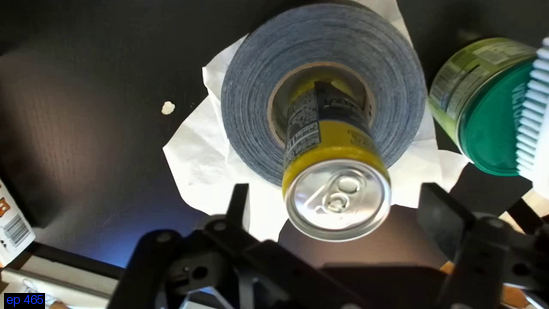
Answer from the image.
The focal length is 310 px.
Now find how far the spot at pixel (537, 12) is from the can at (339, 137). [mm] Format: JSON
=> {"estimate_mm": 206}
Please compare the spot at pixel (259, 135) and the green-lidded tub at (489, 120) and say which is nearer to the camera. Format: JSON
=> {"estimate": "green-lidded tub at (489, 120)"}
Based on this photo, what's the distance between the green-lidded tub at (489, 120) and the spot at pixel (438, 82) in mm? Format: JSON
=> {"estimate_mm": 57}
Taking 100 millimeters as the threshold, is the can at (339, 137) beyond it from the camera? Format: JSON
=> {"estimate": true}
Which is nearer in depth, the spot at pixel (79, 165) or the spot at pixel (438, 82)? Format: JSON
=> {"estimate": "spot at pixel (438, 82)"}
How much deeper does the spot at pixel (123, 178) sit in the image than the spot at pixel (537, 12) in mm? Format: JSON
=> {"estimate_mm": 116}
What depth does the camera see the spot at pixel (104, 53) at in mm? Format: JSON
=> {"estimate_mm": 275}
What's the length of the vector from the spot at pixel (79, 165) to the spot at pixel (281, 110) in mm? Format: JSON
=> {"estimate_mm": 245}
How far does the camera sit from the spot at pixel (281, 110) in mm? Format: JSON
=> {"estimate_mm": 246}
